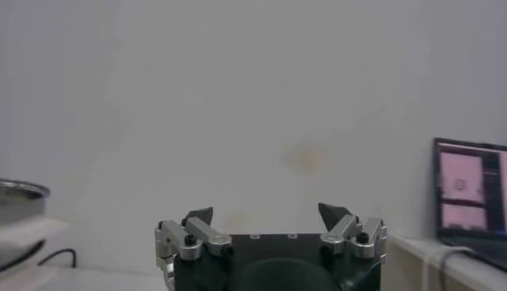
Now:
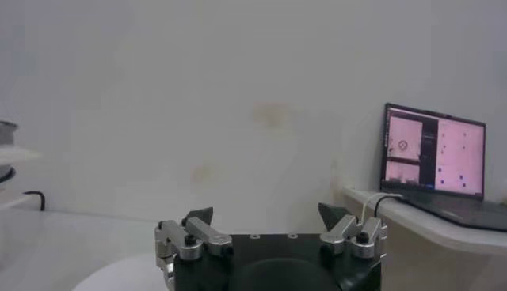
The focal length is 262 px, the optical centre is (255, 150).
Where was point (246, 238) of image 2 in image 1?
on the gripper
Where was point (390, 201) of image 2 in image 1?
[458, 257]
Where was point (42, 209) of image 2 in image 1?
[73, 267]
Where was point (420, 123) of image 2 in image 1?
[478, 158]
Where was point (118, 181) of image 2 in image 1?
[148, 235]
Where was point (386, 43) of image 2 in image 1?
[427, 74]
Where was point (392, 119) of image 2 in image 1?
[443, 155]
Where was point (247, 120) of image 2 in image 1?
[281, 165]
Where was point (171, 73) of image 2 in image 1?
[201, 120]
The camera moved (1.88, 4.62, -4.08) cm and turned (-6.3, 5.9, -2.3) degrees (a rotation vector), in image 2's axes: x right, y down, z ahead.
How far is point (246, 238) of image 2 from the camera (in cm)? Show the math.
Same point in image 1: it moves with the camera, so can't triangulate
Depth by eye ≈ 16.5 cm
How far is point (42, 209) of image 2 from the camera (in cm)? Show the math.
Same point in image 1: (73, 267)
Lens distortion: small
Corrected for the turn = (73, 267) rotated by (6.3, -5.9, 2.3) degrees = (35, 234)
Disparity in y = 234 − 209 = 25 px
Pixels from centre = 234 − 150 = 84 px
Depth = (focal length × move down − pixels from centre × move ahead) / disparity = (262 × 4.62 − 84 × (-4.08)) / 25 = (1210.44 − (-342.72)) / 25 = 1553.16 / 25 = 62.1 cm
